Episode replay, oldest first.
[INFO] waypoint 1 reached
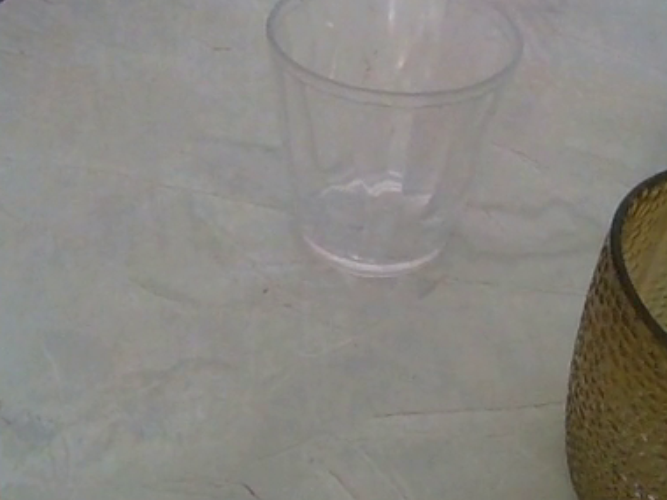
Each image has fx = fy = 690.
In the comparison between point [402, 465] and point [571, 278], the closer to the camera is point [402, 465].
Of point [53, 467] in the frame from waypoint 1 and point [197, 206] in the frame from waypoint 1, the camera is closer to point [53, 467] in the frame from waypoint 1.
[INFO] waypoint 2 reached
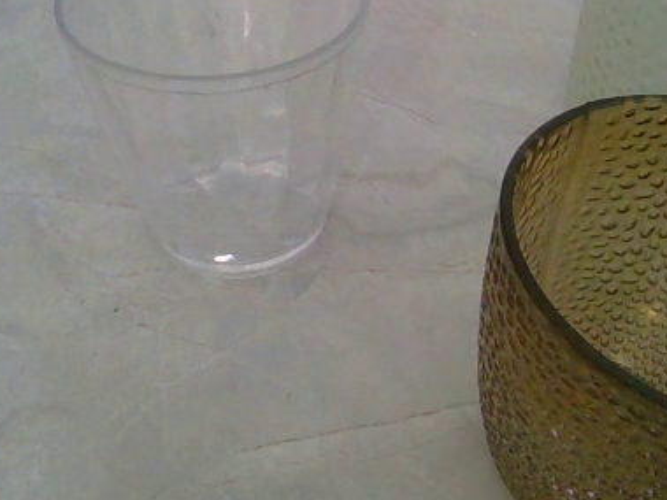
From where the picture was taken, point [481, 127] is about 248 mm away.
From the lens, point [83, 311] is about 195 mm away.
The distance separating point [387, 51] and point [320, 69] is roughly 135 mm.
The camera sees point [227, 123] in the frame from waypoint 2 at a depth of 152 mm.
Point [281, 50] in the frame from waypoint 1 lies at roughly 200 mm from the camera.
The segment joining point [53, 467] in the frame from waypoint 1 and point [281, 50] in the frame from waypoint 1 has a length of 130 mm.
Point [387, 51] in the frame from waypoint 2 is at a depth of 279 mm.
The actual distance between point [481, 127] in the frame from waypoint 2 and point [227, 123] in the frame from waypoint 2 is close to 125 mm.
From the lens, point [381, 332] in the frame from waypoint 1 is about 217 mm away.
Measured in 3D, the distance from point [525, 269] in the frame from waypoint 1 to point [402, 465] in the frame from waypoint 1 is 87 mm.
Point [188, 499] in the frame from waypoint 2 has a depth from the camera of 161 mm.
